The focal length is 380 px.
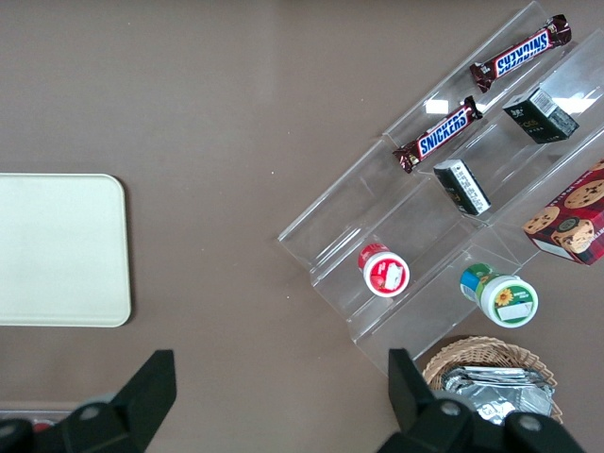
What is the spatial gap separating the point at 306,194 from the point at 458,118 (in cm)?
24.3

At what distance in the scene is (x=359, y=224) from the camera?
595mm

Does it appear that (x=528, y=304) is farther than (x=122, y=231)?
No

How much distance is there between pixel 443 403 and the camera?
102mm

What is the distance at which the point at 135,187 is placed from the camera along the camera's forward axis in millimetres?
598

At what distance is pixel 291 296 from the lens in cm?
61.8

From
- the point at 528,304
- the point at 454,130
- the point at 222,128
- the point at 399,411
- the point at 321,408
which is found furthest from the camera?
the point at 321,408

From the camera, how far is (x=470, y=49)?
0.562 m

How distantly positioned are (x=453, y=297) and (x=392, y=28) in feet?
1.332

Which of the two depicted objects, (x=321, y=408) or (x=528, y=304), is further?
(x=321, y=408)

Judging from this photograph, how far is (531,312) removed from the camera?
1.236 ft

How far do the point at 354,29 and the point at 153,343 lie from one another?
60.8 cm

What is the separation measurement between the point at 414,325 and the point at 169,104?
1.624 ft

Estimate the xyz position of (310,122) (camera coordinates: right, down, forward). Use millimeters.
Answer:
(3, -157, 579)

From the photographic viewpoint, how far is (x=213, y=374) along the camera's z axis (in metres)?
0.642

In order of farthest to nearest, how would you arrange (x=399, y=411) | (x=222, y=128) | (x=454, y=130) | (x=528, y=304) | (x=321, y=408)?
(x=321, y=408) → (x=222, y=128) → (x=454, y=130) → (x=528, y=304) → (x=399, y=411)

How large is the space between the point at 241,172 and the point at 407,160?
0.832 feet

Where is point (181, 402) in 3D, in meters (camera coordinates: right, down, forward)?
(-0.225, 0.319, 0.672)

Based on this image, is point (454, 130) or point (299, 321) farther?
point (299, 321)

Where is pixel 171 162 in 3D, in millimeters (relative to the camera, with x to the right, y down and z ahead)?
(-215, -96, 591)

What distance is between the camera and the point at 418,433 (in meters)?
0.090

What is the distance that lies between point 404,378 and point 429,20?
58.1 cm

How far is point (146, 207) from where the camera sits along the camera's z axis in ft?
1.974
